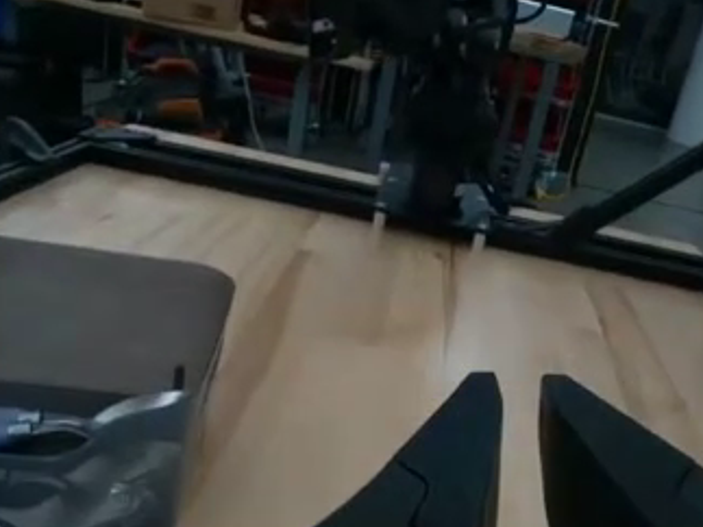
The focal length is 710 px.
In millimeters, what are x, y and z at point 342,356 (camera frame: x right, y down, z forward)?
(-4, 64, 489)

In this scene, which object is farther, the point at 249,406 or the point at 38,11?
the point at 38,11

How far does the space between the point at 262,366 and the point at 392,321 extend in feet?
0.411

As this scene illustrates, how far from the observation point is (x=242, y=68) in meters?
3.237

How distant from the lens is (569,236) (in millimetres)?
748

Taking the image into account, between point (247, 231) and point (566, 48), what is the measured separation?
2.154 metres

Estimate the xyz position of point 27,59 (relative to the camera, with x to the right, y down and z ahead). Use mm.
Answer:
(-1166, -740, 2817)

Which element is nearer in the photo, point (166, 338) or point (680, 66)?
point (166, 338)

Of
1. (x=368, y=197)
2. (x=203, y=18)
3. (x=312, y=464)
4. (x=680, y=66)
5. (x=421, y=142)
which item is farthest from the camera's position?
(x=680, y=66)

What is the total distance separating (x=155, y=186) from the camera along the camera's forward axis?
0.752 metres

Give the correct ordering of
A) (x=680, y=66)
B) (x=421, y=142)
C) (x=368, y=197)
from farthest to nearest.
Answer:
1. (x=680, y=66)
2. (x=368, y=197)
3. (x=421, y=142)

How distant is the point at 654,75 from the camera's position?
14.999 ft

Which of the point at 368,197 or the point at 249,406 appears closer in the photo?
the point at 249,406

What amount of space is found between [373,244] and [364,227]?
0.047m

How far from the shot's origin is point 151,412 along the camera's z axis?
13.47 inches

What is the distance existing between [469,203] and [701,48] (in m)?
4.532

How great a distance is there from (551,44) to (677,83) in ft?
8.543

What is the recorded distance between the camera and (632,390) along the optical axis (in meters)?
0.503

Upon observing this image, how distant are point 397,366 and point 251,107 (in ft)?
9.398

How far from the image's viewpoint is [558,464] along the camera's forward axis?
3.41 inches

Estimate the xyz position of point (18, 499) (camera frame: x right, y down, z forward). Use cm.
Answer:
(-14.0, 10.1, 32.1)

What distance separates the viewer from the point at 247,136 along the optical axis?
126.05 inches

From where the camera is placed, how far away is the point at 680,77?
454.7cm
